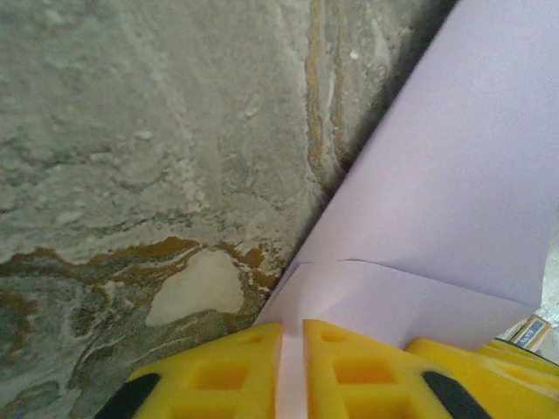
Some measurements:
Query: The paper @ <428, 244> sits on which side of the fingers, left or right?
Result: right
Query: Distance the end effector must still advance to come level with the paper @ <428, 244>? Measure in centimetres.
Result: ~1.8 centimetres
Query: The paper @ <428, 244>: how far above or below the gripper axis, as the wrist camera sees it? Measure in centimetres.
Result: up: 1.9 centimetres
